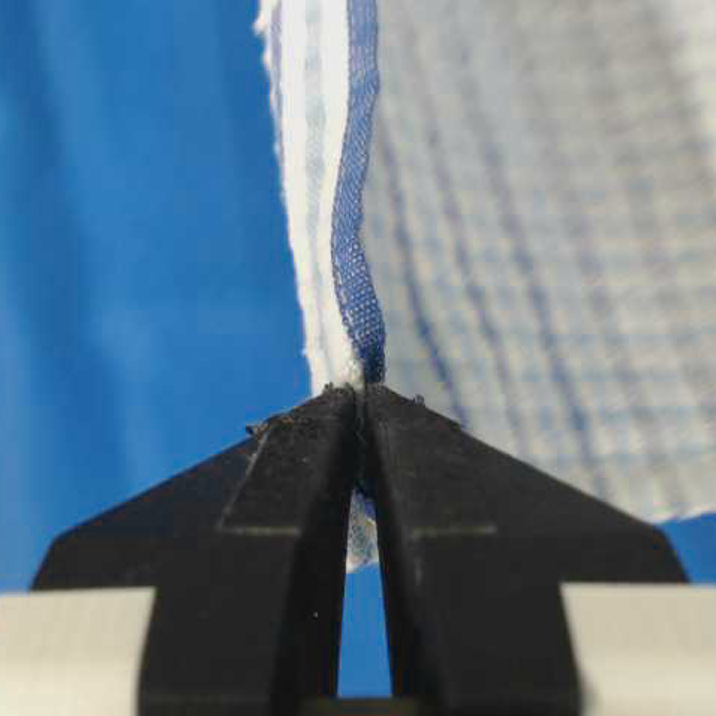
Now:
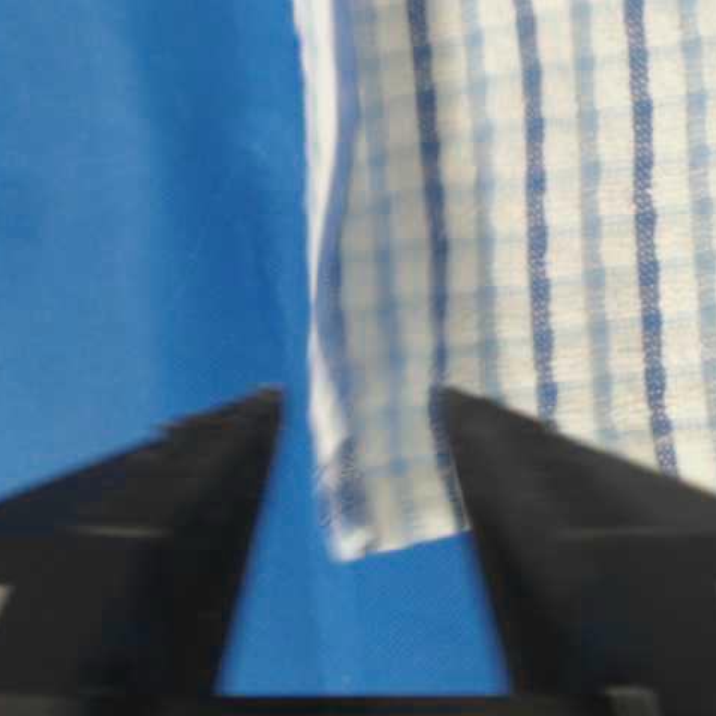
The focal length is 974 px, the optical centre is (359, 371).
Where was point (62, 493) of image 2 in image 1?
on the gripper
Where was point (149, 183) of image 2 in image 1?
[28, 350]
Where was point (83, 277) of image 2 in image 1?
out of view
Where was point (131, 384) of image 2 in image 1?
[17, 509]
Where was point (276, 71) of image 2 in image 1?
[124, 259]
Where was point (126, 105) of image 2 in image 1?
[9, 293]
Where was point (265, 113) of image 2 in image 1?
[117, 291]
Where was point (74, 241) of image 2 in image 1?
out of view
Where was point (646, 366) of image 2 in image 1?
hidden
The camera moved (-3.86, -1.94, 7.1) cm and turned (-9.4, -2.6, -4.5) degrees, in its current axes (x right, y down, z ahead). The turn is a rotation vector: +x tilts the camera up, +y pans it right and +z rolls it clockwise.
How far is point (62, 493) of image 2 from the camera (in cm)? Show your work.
In image 1: it moves with the camera, so can't triangulate
Depth ≈ 9.7 cm
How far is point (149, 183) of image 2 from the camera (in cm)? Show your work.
In image 1: (28, 350)
Lens distortion: small
Without the rotation = (28, 350) rotated by (9.4, 2.6, 4.5) degrees = (80, 165)
Disparity in x = 80 − 149 = -69 px
Pixels from centre = 80 − 359 = -279 px
Depth = (focal length × move right − pixels from centre × move ahead) / disparity = (974 × (-3.86) − (-279) × 7.1) / (-69) = (-3759.64 − (-1980.9)) / (-69) = -1778.74 / (-69) = 25.8 cm
